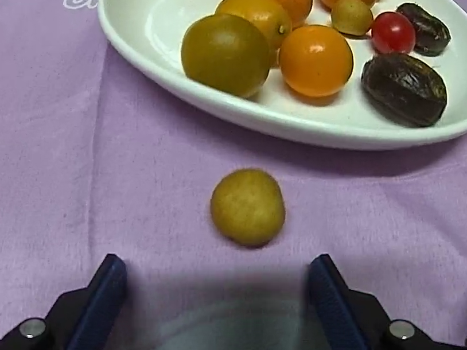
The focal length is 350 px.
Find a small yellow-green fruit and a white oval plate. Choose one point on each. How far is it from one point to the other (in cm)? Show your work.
Small yellow-green fruit: pixel (247, 207), depth ≈ 11.5 cm
White oval plate: pixel (147, 33), depth ≈ 19.3 cm
Gap across the image ≈ 10.4 cm
Depth gap = 19.3 − 11.5 = 7.8 cm
Straight-line distance = √(gap across the image² + depth gap²) = √(10.4² + 7.8²) = 13.0 cm
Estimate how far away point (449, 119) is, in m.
0.144
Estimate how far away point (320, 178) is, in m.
0.147
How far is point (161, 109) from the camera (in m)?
0.167
